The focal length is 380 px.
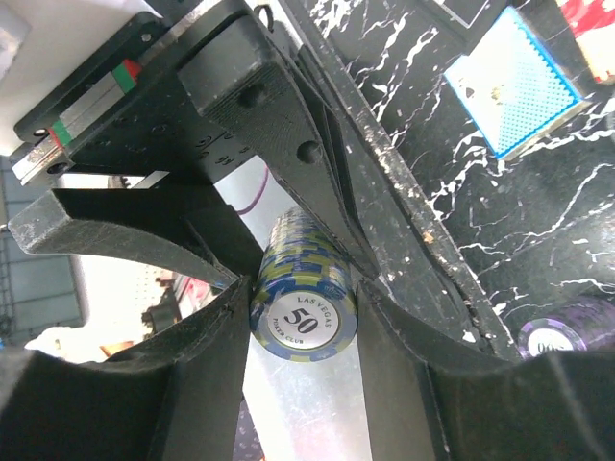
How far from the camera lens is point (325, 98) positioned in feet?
1.566

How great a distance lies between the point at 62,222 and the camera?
101 millimetres

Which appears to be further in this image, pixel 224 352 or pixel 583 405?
pixel 224 352

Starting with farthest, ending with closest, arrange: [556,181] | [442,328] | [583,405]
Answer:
1. [442,328]
2. [556,181]
3. [583,405]

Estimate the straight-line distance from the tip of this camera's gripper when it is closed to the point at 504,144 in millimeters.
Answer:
222

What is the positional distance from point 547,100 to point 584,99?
21 mm

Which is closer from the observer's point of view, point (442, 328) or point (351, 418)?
point (442, 328)

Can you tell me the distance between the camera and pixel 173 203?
0.138 metres

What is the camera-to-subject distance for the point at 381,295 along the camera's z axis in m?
0.120

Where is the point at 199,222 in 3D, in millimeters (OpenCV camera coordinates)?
(-41, -5, 143)

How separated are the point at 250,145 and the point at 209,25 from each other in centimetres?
3.1

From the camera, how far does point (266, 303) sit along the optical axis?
132 millimetres

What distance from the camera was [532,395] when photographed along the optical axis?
39mm

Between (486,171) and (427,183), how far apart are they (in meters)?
0.061

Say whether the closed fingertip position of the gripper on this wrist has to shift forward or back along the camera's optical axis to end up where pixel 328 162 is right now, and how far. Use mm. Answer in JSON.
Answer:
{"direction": "back", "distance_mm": 23}

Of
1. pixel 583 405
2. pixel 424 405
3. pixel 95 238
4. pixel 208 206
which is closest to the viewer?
pixel 583 405

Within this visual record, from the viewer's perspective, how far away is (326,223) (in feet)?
0.465

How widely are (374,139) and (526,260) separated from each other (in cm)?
20.0

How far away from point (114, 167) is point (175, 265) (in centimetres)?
4.3

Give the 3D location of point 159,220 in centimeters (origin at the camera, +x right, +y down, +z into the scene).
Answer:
(-5.1, -0.5, 12.9)

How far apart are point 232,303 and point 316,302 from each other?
3.3cm

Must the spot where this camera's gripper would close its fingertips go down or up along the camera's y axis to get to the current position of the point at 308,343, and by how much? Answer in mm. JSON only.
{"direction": "down", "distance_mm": 21}

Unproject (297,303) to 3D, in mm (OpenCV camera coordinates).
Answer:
(-4, 24, 131)

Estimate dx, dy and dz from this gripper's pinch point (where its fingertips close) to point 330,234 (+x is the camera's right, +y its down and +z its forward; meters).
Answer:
(0.010, -0.020, 0.002)

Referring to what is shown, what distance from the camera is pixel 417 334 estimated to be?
0.087m

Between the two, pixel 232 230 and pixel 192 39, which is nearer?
pixel 192 39

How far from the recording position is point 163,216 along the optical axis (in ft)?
0.430
